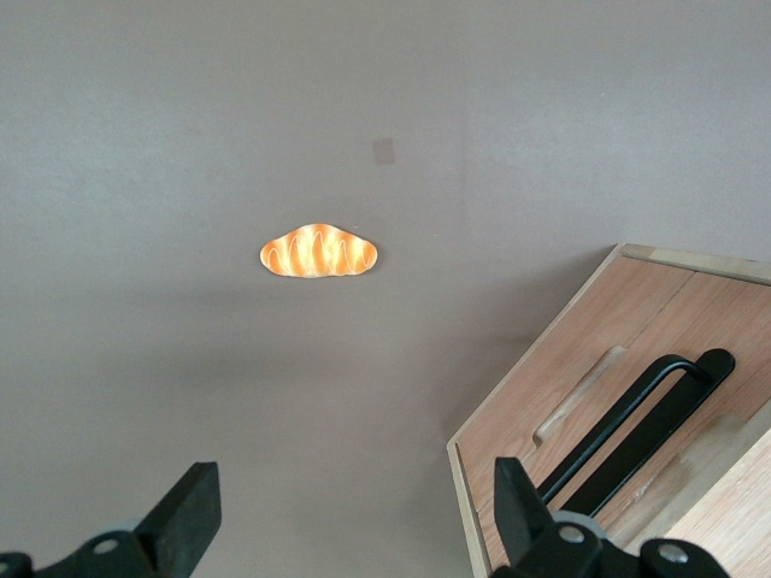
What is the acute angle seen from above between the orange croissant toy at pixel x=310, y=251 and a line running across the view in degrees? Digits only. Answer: 0
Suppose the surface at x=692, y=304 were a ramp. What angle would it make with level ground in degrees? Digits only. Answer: 89
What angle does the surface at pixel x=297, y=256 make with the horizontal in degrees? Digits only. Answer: 0
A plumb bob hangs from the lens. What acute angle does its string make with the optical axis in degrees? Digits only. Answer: 9
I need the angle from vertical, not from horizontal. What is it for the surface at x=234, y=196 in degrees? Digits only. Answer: 90
